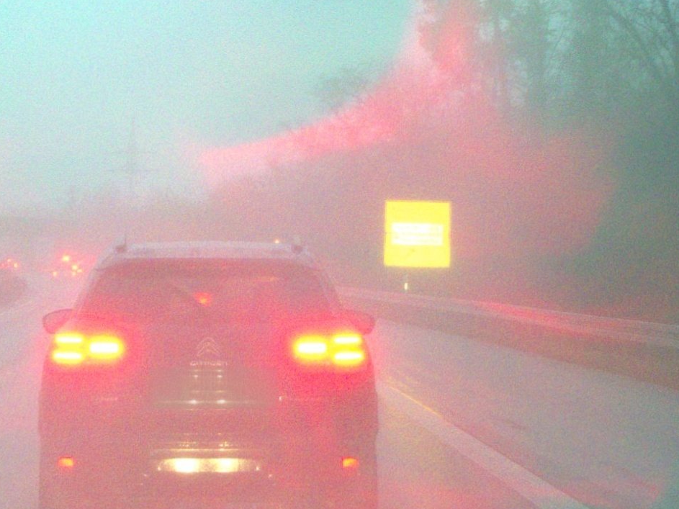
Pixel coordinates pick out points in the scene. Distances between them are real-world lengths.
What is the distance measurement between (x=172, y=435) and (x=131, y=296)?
0.69 metres

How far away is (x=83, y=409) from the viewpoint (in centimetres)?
1181

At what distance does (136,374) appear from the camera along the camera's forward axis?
1174 centimetres

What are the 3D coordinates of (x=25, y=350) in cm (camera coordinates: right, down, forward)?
(-150, 45, 1173)

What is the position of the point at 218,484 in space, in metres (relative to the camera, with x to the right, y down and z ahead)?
(-0.58, 1.09, 11.77)

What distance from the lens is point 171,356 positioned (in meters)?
11.8

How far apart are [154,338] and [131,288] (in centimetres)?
35

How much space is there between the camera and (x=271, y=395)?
1182cm

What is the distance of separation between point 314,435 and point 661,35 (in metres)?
23.9

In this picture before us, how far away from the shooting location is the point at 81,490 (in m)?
11.8

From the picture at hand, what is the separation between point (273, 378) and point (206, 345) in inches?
14.0

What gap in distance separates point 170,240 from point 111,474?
1.16m

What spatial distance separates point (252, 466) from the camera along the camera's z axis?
1179 centimetres

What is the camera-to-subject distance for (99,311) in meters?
11.9

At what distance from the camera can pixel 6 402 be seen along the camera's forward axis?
1188 cm

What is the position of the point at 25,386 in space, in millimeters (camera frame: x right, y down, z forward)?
(-1507, 626, 11789)

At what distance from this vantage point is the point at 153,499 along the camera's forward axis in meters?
11.8

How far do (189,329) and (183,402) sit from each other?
35 cm
